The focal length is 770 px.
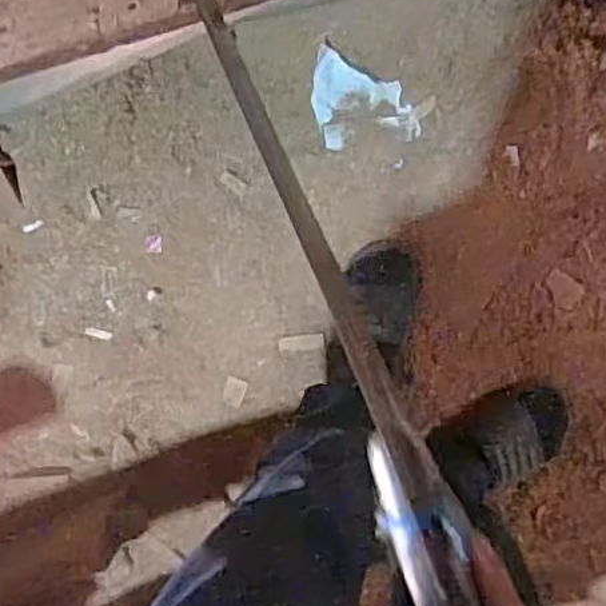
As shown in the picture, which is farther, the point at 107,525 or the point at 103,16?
the point at 107,525

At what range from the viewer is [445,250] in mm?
1085

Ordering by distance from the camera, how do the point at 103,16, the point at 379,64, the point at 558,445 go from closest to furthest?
the point at 103,16, the point at 379,64, the point at 558,445

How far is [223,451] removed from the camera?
1.168m

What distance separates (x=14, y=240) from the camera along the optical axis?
1102 millimetres

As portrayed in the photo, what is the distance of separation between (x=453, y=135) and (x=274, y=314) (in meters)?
0.362

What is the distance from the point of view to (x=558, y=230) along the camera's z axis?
1.060 metres

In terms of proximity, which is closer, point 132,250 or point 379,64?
point 379,64

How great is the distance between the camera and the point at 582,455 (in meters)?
1.094

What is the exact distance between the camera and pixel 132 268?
1128 millimetres

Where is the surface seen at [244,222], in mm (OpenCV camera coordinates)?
(-83, -117, 1109)

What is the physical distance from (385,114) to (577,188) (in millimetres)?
283

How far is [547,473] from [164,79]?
0.757 metres

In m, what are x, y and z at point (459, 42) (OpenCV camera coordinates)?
(0.205, -0.340, 0.977)

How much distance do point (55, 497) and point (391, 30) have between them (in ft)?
2.661

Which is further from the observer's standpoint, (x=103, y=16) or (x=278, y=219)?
(x=278, y=219)

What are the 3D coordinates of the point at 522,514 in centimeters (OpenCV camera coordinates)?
(30.9, 29.4, 110.8)

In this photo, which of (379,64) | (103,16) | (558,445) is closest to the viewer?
(103,16)

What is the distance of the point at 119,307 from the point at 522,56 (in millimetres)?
664

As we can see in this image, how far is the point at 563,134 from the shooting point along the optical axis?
3.343 ft

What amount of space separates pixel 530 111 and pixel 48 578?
940mm

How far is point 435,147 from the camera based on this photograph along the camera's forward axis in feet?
3.448

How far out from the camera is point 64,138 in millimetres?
1031
